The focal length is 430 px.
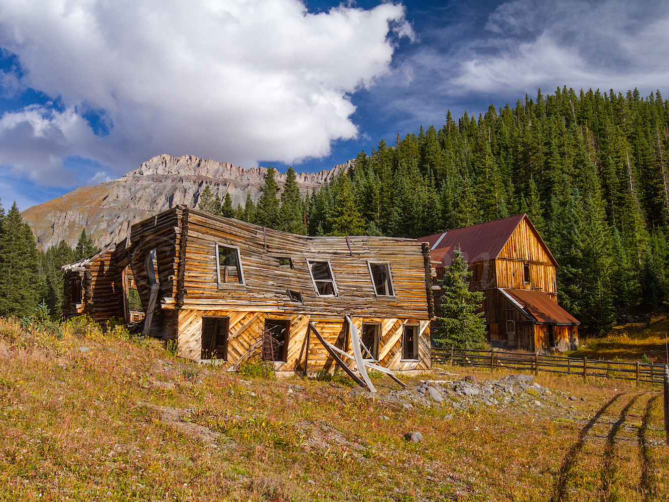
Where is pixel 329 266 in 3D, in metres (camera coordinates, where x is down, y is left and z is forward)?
(0.81, 0.27, 21.83)

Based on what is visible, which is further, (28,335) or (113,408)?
(28,335)

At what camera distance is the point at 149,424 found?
340 inches

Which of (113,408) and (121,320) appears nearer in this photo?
(113,408)

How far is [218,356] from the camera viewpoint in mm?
20518

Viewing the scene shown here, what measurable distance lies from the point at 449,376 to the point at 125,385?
55.5 feet

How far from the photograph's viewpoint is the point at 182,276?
55.1ft

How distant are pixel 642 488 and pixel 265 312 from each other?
1377 centimetres

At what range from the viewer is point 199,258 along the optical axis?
1755 cm

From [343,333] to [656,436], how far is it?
1231cm

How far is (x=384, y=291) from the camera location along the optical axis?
24351mm

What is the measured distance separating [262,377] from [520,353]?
17509mm

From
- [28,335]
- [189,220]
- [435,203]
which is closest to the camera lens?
[28,335]

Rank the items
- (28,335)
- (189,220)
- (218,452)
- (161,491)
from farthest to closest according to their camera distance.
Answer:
(189,220), (28,335), (218,452), (161,491)

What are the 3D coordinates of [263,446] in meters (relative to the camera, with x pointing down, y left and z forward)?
(4.11, 1.51, 8.94)

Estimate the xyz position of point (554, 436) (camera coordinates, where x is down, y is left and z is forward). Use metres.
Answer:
(5.36, -6.33, 12.53)

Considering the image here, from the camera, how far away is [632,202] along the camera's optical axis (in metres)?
70.3

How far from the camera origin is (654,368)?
77.4 feet

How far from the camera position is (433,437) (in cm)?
1152

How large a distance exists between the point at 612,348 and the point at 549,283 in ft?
25.4

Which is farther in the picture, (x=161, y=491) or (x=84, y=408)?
(x=84, y=408)

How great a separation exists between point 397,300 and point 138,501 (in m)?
18.0

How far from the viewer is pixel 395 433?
11.5 m
